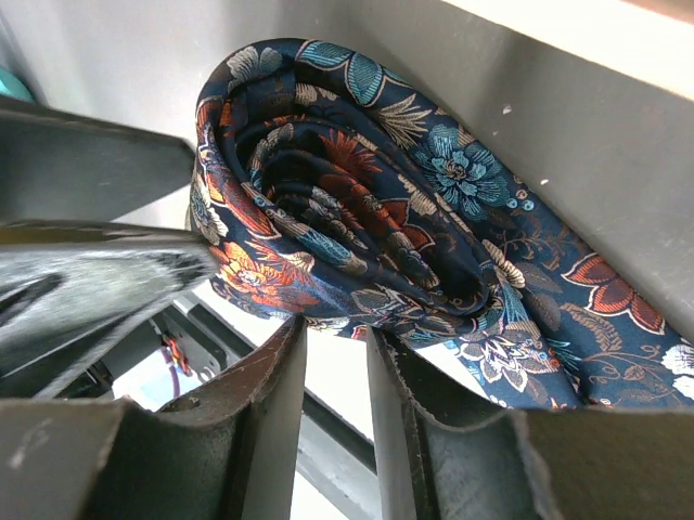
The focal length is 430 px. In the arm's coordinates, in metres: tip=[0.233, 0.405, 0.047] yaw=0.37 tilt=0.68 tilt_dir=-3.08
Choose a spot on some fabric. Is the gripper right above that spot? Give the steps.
Fabric: pixel (350, 210)
Spot straight below the gripper: (388, 272)
Error right in the picture ≈ 0.000 m
Error up in the picture ≈ 0.043 m
Picture right, in the arm's axes = (cos(yaw), sin(yaw)) = (cos(0.37), sin(0.37)) = (0.932, 0.362)
Picture up, in the arm's axes = (-sin(yaw), cos(yaw)) = (-0.362, 0.932)
Move = error right · picture right + error up · picture up = 0.000 · (0.932, 0.362) + 0.043 · (-0.362, 0.932) = (-0.016, 0.040) m
Target = tip + move = (0.233, 0.405) + (-0.016, 0.040) = (0.217, 0.445) m
Distance to move = √((-0.016)² + 0.040²) = 0.043 m
Lined up (within 0.02 m)? 0.043 ≥ 0.02, so no
